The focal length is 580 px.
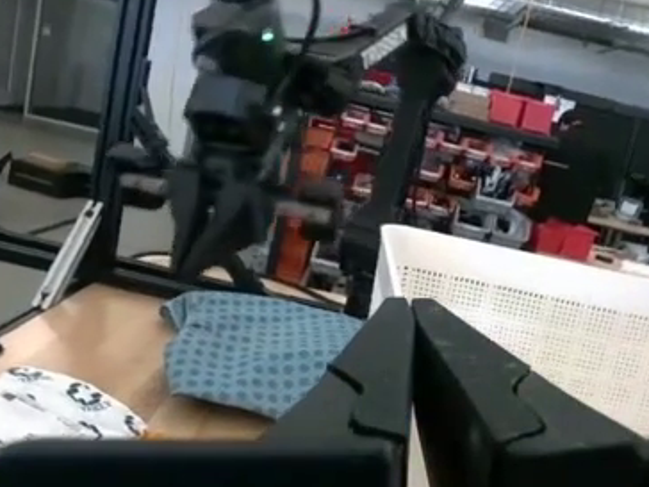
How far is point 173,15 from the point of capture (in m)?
4.481

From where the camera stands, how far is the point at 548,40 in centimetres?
412.5

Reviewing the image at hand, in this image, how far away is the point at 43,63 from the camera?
4693 mm

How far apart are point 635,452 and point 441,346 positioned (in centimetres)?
4.7

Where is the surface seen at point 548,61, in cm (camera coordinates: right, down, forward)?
(165.6, -134.6, 414.6)

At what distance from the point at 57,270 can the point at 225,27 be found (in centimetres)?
39.6

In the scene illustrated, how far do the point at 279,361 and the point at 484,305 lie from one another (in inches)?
9.01

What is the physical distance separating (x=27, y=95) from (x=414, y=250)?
16.884 feet

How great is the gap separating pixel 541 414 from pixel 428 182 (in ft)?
7.084

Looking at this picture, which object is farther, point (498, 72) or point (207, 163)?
point (498, 72)

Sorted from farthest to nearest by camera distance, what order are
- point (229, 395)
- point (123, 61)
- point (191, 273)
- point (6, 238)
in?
1. point (6, 238)
2. point (123, 61)
3. point (229, 395)
4. point (191, 273)

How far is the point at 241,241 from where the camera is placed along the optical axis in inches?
16.83

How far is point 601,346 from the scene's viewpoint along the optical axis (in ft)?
1.268

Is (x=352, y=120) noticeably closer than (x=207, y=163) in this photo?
No

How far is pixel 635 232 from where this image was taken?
3.474m

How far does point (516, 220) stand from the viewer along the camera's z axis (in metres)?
2.147

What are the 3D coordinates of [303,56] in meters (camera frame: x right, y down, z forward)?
(-0.017, -0.157, 0.480)

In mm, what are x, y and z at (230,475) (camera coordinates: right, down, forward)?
(-6, 14, 36)

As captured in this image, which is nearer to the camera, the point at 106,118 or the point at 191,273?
the point at 191,273

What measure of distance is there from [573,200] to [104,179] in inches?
77.42

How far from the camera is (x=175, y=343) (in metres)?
0.558

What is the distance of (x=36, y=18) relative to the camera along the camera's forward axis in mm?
4628

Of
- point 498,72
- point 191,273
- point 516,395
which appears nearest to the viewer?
point 516,395
